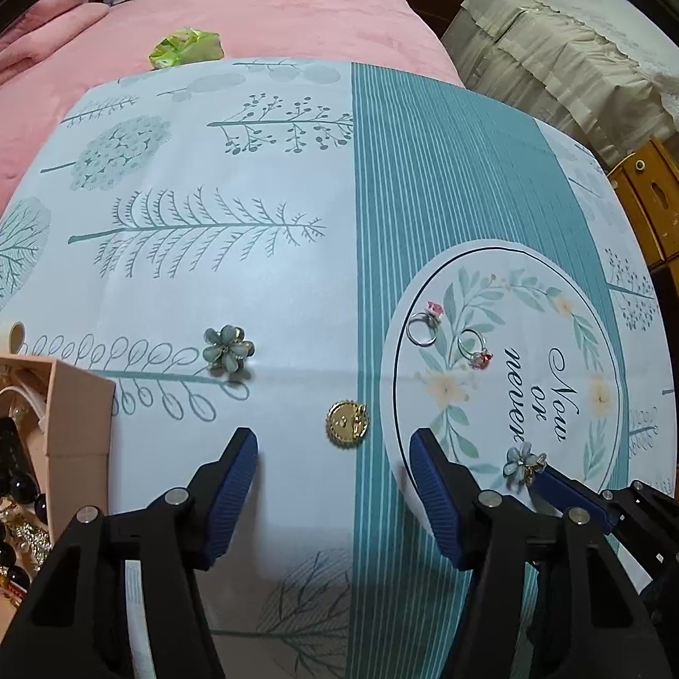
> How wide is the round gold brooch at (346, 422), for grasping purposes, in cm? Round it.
The round gold brooch at (346, 422): about 2 centimeters.
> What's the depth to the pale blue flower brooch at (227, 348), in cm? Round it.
Looks like 13 centimeters.
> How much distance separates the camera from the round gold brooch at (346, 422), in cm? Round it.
About 14 centimeters.
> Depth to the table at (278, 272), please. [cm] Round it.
Roughly 16 centimeters from the viewpoint.
